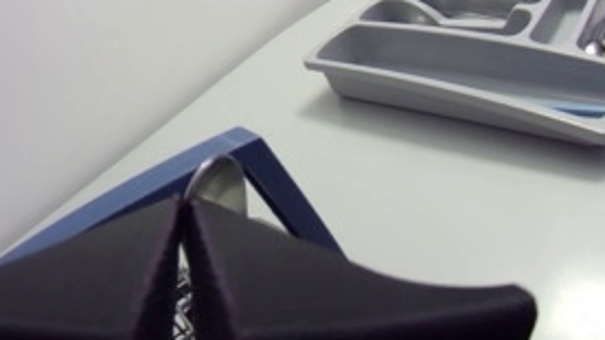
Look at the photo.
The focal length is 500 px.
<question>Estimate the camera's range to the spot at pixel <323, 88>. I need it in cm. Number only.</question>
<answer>61.3</answer>
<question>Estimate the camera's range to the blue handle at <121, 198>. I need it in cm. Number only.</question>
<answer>15.1</answer>
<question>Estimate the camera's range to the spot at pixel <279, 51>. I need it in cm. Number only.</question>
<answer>75.9</answer>
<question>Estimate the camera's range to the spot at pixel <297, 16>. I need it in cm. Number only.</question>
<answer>87.7</answer>
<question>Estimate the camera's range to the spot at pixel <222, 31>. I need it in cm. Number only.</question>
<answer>77.4</answer>
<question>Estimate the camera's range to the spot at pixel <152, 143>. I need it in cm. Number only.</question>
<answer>68.2</answer>
